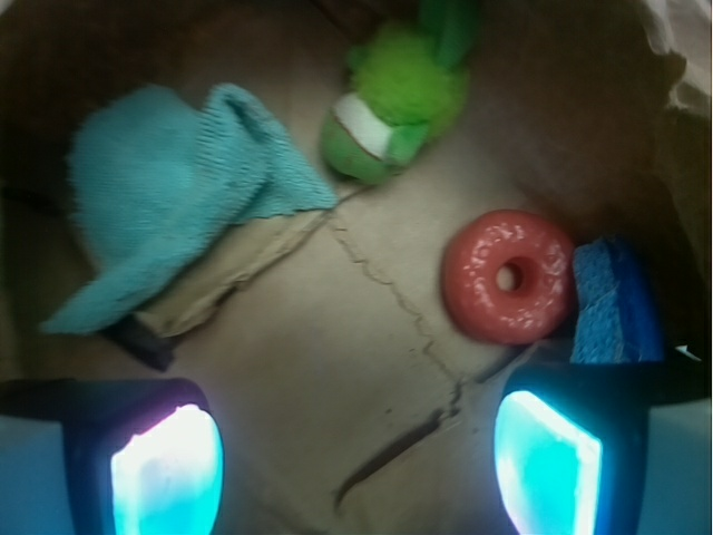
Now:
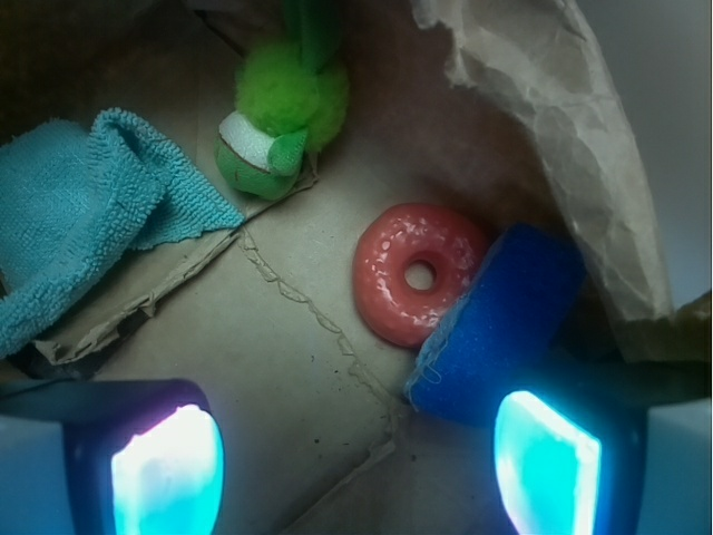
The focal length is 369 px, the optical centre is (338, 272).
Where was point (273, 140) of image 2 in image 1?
[392, 130]
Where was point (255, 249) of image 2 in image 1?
[345, 230]
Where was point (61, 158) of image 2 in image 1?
[163, 128]
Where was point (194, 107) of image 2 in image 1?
[287, 79]
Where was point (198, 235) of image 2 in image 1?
[292, 213]
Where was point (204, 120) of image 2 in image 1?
[297, 95]
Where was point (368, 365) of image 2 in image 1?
[441, 345]
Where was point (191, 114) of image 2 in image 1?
[284, 86]
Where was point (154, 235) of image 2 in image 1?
[249, 211]
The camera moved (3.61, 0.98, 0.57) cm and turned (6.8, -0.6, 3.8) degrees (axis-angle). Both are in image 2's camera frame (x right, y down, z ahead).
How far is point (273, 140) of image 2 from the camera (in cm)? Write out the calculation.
Match in image 1: (392, 130)
Lens distortion: small
Without the rotation = (392, 130) rotated by (-6.8, 0.6, -3.8) degrees = (386, 175)
Parallax in x = 386 − 273 = 113 px
Pixels from centre = 386 − 338 = 48 px
Depth = (focal length × move right − pixels from centre × move ahead) / parallax = (369 × 3.61 − 48 × 0.57) / 113 = (1332.09 − 27.36) / 113 = 1304.73 / 113 = 11.5 cm
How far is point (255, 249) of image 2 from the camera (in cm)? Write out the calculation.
Match in image 1: (345, 230)
Lens distortion: small
Without the rotation = (345, 230) rotated by (-6.8, 0.6, -3.8) degrees = (347, 273)
Parallax in x = 347 − 255 = 92 px
Pixels from centre = 347 − 338 = 9 px
Depth = (focal length × move right − pixels from centre × move ahead) / parallax = (369 × 3.61 − 9 × 0.57) / 92 = (1332.09 − 5.13) / 92 = 1326.96 / 92 = 14.4 cm
